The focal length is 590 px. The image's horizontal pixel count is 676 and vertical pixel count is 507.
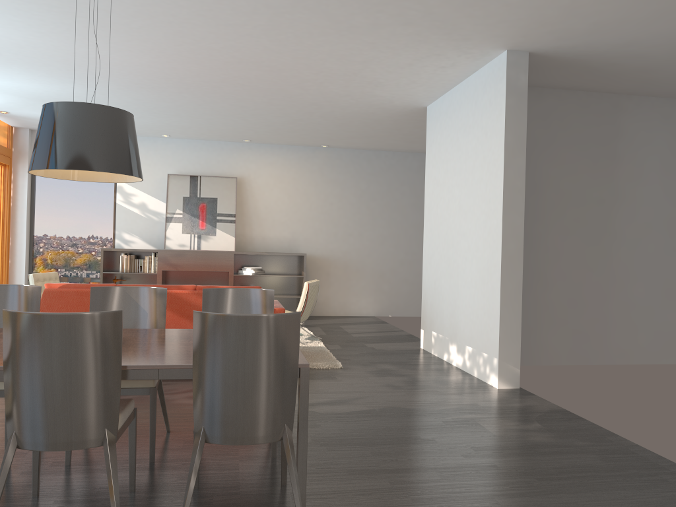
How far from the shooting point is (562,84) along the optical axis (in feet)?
21.3

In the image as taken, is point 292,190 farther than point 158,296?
Yes

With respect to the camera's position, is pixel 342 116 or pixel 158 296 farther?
pixel 342 116

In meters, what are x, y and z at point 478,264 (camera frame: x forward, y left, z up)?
(5.91, -1.42, -0.16)

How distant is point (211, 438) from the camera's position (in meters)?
2.56

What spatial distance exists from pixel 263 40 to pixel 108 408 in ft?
12.7

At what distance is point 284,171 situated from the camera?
10801 millimetres

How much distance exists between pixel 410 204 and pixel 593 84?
5.09 meters

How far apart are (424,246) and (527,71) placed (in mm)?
2763

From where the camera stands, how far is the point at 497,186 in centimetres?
555

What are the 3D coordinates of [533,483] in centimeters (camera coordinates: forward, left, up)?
(320, -107, -129)

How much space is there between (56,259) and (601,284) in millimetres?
8630

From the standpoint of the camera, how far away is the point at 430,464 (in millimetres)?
3446

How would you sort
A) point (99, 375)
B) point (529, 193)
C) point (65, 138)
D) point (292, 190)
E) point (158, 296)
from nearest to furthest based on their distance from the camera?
point (99, 375), point (65, 138), point (158, 296), point (529, 193), point (292, 190)

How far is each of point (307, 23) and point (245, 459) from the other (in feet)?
11.4

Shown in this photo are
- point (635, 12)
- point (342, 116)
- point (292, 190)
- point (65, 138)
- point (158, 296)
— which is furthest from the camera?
point (292, 190)

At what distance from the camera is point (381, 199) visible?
438 inches

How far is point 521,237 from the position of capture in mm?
5466

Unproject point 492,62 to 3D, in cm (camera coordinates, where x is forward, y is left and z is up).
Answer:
(574, -151, 182)

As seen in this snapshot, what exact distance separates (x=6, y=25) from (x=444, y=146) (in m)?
4.63

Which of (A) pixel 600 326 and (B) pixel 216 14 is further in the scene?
(A) pixel 600 326

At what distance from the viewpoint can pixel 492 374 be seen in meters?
5.55

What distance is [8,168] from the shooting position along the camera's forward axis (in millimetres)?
9685
